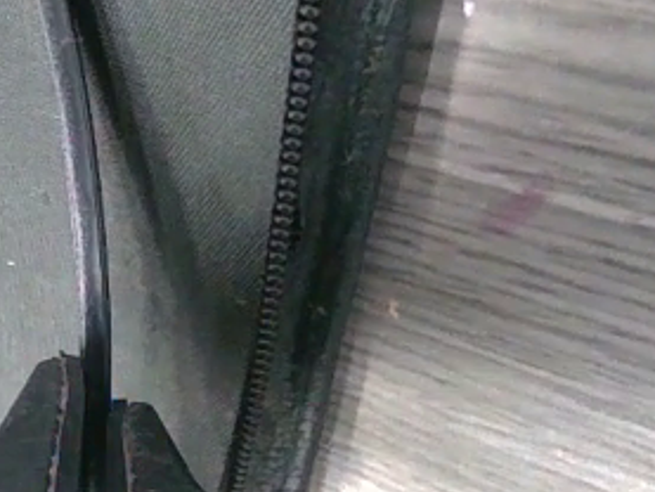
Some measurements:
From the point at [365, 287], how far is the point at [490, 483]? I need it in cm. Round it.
3 cm
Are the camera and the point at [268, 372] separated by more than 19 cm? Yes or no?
no
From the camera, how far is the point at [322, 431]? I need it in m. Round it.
0.15 m
